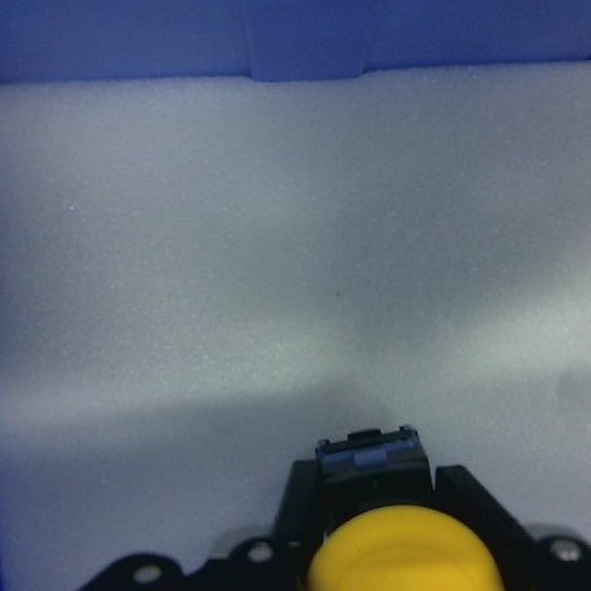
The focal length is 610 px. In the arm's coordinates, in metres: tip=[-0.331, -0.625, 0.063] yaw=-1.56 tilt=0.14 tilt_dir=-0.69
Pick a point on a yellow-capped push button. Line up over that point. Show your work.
Yellow-capped push button: at (402, 560)
Where the gripper would land: (363, 457)
Error right in the picture ≈ -0.004 m
Error up in the picture ≈ 0.007 m (as if seen from straight overhead; perspective puts the point's pixel below the landing spot)
Picture right, in the arm's axes = (cos(yaw), sin(yaw)) = (cos(-1.56), sin(-1.56)) = (0.011, -1.000)
Picture up, in the arm's axes = (-sin(yaw), cos(yaw)) = (1.000, 0.011)
Move = error right × picture right + error up × picture up = -0.004 × (0.011, -1.000) + 0.007 × (1.000, 0.011) = (0.007, 0.004) m
Target = tip + move = (-0.331, -0.625) + (0.007, 0.004) = (-0.324, -0.621) m
Distance to move = √(0.007² + 0.004²) = 0.008 m
Lined up before moving (within 0.02 m)? 0.008 < 0.02, so yes
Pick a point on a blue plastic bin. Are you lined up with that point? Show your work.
Blue plastic bin: at (306, 16)
Where the gripper would land: (363, 457)
Error right in the picture ≈ -0.018 m
Error up in the picture ≈ 0.120 m
Picture right, in the arm's axes = (cos(yaw), sin(yaw)) = (cos(-1.56), sin(-1.56)) = (0.011, -1.000)
Picture up, in the arm's axes = (-sin(yaw), cos(yaw)) = (1.000, 0.011)
Move = error right × picture right + error up × picture up = -0.018 × (0.011, -1.000) + 0.120 × (1.000, 0.011) = (0.120, 0.019) m
Target = tip + move = (-0.331, -0.625) + (0.120, 0.019) = (-0.211, -0.606) m
Distance to move = √(0.120² + 0.019²) = 0.121 m
Lined up (within 0.02 m)? 0.121 ≥ 0.02, so no
